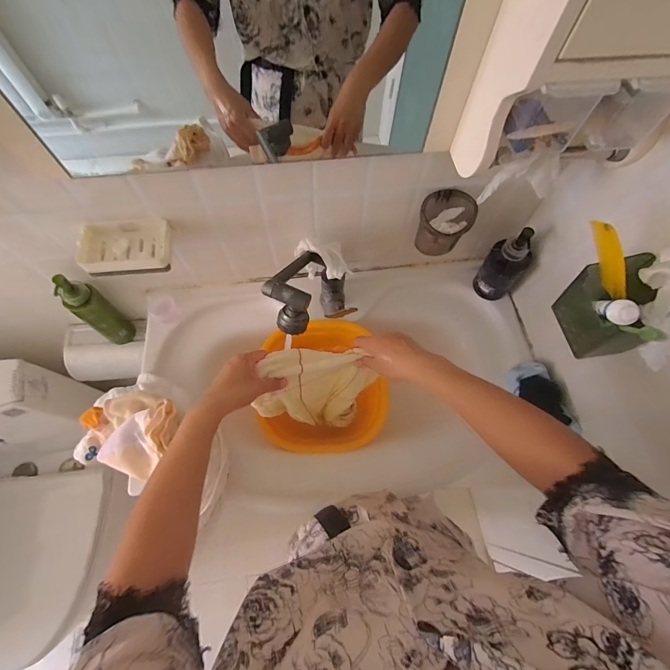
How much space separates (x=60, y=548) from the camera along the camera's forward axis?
1612mm

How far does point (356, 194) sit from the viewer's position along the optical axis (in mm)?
584

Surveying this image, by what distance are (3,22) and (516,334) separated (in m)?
2.406

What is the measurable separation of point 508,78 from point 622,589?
0.477 m

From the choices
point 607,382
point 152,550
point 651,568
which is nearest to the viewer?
point 651,568

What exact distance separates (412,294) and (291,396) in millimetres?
440

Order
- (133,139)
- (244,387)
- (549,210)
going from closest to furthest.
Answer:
(244,387)
(549,210)
(133,139)

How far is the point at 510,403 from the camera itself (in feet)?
1.239

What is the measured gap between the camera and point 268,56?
827mm

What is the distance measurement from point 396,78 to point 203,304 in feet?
5.856

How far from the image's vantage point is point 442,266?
0.820 metres

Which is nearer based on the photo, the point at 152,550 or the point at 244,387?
the point at 152,550

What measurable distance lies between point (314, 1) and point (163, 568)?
1043 mm

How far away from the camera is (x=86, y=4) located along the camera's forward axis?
1.621 metres

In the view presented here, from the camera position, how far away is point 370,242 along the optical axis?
70.6cm

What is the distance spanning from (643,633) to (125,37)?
266.7 centimetres

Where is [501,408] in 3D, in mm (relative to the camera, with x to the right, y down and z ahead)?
(186, 82, 377)

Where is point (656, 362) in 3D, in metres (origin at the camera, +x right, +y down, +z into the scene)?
(0.401, 0.034, 0.422)

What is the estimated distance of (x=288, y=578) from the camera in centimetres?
36.8

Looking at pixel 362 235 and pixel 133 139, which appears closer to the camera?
pixel 362 235

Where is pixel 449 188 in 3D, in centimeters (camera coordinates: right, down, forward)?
(21.0, -26.8, 61.8)

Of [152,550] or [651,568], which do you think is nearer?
[651,568]

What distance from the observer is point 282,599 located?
34.0 cm
